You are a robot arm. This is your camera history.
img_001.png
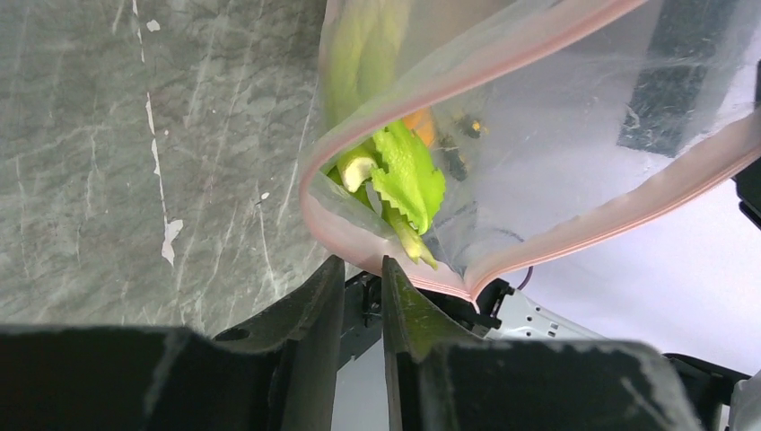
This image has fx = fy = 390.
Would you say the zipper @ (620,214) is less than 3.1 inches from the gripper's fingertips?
no
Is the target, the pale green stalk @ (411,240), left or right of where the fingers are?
Pretty sure it's right.
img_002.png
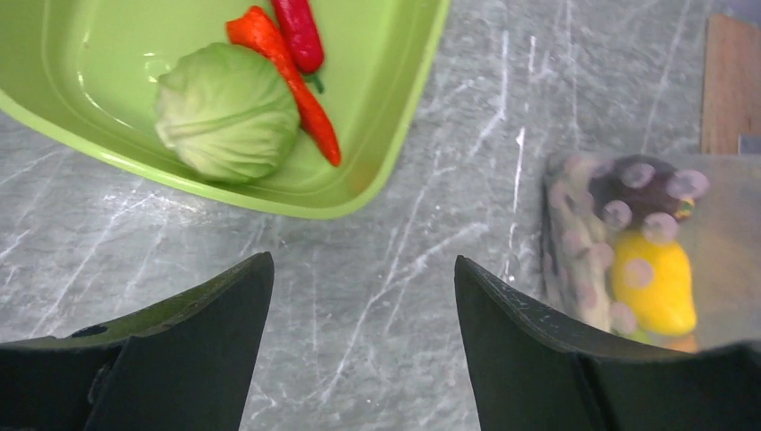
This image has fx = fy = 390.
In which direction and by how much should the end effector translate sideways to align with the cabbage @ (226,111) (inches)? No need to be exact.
That's 4 inches left.
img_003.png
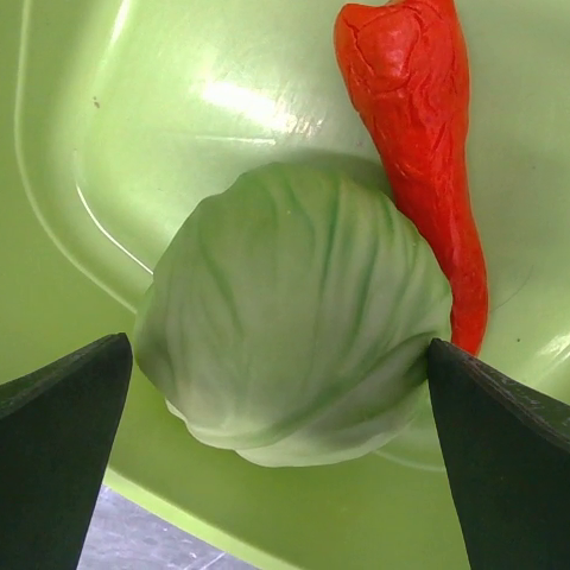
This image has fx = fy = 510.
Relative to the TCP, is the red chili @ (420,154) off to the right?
yes
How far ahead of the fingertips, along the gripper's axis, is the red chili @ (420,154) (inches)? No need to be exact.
That'd be 2 inches.
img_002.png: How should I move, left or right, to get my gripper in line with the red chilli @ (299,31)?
It's left for the red chilli @ (299,31).
